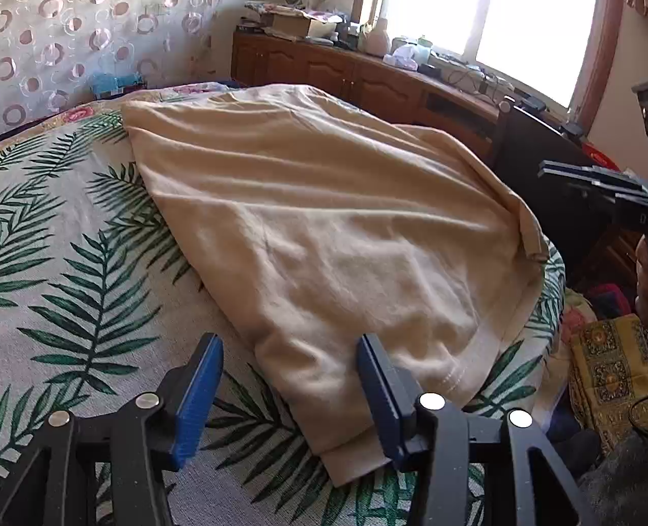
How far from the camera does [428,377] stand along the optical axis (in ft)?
0.395

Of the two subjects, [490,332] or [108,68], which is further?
[108,68]

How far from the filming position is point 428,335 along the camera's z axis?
13.4 centimetres

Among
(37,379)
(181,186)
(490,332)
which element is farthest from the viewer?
(181,186)

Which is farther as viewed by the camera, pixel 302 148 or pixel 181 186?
pixel 302 148

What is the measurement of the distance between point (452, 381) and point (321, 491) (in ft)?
0.234

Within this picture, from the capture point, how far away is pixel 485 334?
0.147 meters

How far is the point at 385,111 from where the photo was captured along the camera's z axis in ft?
4.366

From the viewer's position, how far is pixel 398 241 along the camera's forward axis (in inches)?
6.52

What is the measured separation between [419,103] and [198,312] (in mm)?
1367

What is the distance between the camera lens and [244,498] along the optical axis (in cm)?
9.0

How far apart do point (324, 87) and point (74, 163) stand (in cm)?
156.2

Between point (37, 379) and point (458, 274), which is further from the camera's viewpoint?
point (458, 274)

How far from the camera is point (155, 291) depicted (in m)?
0.146

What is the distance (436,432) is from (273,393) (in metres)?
0.079

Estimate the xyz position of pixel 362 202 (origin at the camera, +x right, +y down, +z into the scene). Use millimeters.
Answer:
(24, -36, 186)

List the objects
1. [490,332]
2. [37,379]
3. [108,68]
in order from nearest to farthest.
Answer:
[37,379], [490,332], [108,68]

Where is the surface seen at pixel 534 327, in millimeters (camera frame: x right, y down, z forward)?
(157, 46, 191)

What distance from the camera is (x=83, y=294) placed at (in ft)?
0.430

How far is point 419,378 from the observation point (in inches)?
4.69

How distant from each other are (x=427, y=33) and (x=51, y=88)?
2265 mm

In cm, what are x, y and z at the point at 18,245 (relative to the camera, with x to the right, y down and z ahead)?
(-20.4, -1.3, 13.6)

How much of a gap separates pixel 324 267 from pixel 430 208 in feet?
0.317
